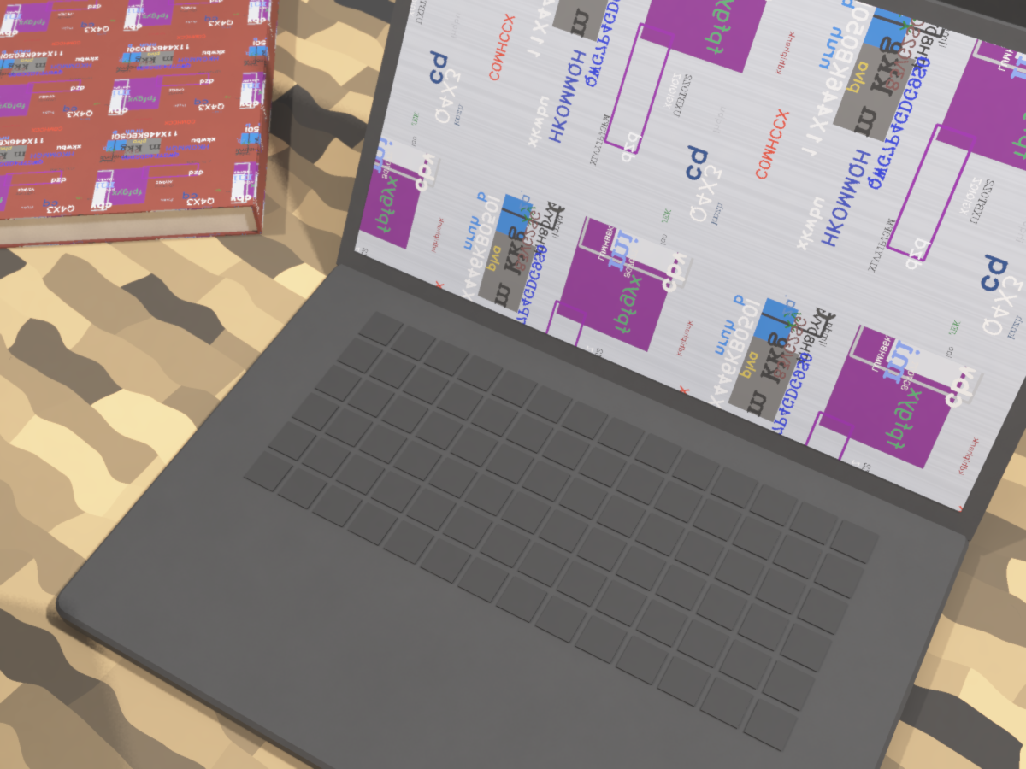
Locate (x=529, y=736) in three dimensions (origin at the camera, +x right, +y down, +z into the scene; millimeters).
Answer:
(7, 141, 507)

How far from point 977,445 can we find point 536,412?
196 millimetres

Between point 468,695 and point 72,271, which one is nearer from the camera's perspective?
point 468,695

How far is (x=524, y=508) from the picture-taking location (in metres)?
0.567

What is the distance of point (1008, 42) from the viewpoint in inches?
19.60

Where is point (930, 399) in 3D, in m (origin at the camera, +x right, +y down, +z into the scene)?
(0.180, 0.006, 0.547)

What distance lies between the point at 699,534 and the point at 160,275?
0.315 meters

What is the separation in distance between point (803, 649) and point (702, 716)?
0.052 meters

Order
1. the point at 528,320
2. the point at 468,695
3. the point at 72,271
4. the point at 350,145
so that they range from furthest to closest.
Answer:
1. the point at 350,145
2. the point at 72,271
3. the point at 528,320
4. the point at 468,695

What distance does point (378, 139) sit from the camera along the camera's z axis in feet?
2.055

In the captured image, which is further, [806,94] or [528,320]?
[528,320]

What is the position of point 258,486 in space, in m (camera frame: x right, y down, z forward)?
(-0.116, 0.047, 0.577)

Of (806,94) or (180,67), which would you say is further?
(180,67)

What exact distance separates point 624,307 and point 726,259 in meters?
0.055

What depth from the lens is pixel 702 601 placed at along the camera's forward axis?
540 millimetres

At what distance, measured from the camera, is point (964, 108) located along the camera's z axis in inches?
20.09

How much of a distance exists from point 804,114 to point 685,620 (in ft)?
0.722

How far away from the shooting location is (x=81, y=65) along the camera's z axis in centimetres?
73.3

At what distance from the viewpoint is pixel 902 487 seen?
0.563 m

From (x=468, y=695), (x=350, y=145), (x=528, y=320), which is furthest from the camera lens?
(x=350, y=145)

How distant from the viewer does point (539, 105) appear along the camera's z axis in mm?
586

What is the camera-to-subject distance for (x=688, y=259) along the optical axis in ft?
1.888

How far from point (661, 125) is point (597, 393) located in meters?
0.129
